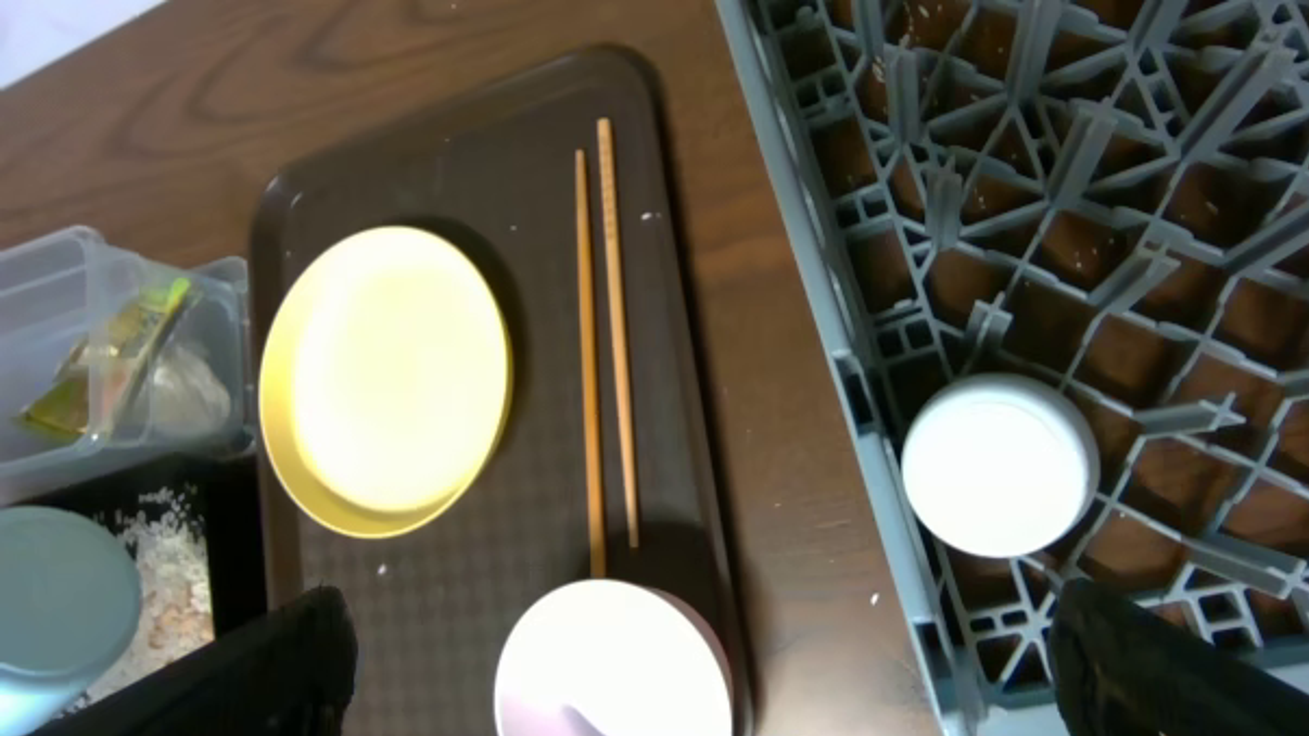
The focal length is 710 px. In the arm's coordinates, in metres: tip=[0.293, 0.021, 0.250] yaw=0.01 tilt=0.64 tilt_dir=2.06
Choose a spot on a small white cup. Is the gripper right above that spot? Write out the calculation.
Small white cup: pixel (1001, 454)
Spot straight below the gripper: (868, 527)
Offset right in the picture ≈ 0.052 m
Offset up in the picture ≈ 0.030 m
Picture right, in the arm's axes = (cos(yaw), sin(yaw)) = (cos(0.01), sin(0.01)) = (1.000, 0.010)
Picture up, in the arm's axes = (-sin(yaw), cos(yaw)) = (-0.010, 1.000)
Move = offset right × picture right + offset up × picture up = 0.052 × (1.000, 0.010) + 0.030 × (-0.010, 1.000) = (0.052, 0.031) m
New position = tip + move = (0.293, 0.021) + (0.052, 0.031) = (0.345, 0.052) m
Distance to move = √(0.052² + 0.031²) = 0.061 m
Lined up (within 0.02 m)? 0.061 ≥ 0.02, so no
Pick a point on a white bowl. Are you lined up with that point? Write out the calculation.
White bowl: pixel (615, 684)
Spot straight below the gripper: (868, 527)
Offset right in the picture ≈ -0.130 m
Offset up in the picture ≈ -0.083 m
Picture right, in the arm's axes = (cos(yaw), sin(yaw)) = (cos(0.01), sin(0.01)) = (1.000, 0.010)
Picture up, in the arm's axes = (-sin(yaw), cos(yaw)) = (-0.010, 1.000)
Move = offset right × picture right + offset up × picture up = -0.130 × (1.000, 0.010) + (-0.083) × (-0.010, 1.000) = (-0.129, -0.084) m
New position = tip + move = (0.293, 0.021) + (-0.129, -0.084) = (0.164, -0.063) m
Distance to move = √((-0.129)² + (-0.084)²) = 0.154 m
Lined up (within 0.02 m)? 0.154 ≥ 0.02, so no
